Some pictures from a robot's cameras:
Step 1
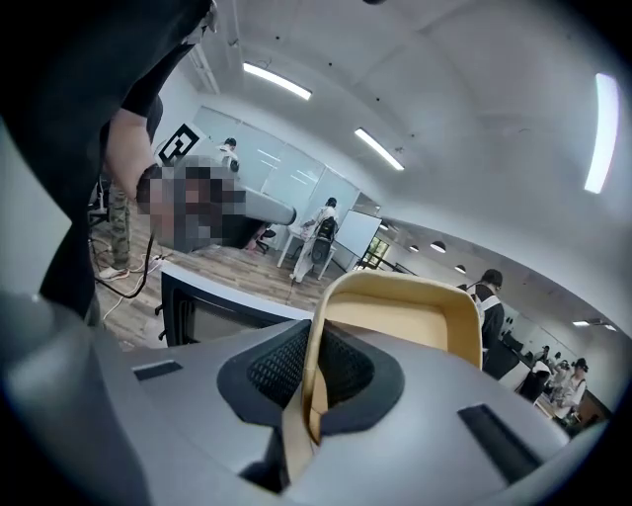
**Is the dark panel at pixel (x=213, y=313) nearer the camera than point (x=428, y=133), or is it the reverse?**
The dark panel at pixel (x=213, y=313).

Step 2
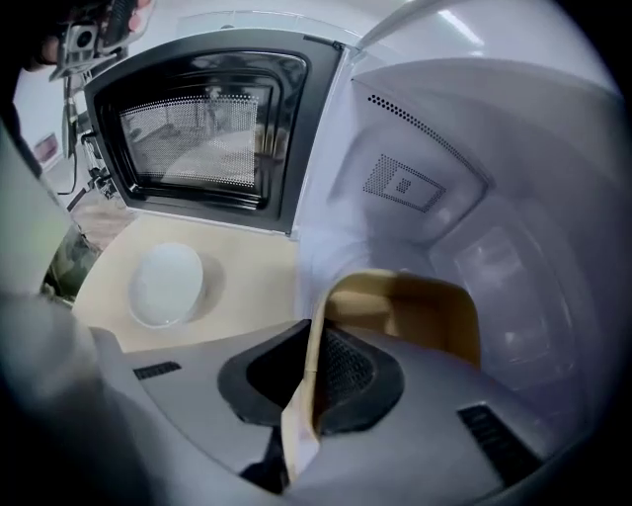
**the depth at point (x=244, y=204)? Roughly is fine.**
0.2 metres.

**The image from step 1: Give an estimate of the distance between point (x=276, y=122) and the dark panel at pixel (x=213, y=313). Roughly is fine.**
4.3 metres.

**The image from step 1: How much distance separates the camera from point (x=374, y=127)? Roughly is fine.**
2.7 metres.

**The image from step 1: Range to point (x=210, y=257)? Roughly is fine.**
2.2 metres.

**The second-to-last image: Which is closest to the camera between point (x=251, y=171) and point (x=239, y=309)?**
Point (x=239, y=309).

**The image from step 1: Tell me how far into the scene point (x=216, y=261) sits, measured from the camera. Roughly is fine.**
2.2 metres.

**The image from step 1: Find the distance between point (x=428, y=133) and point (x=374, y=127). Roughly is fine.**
1.2 metres.

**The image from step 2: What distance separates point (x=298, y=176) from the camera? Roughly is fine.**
0.2 metres.

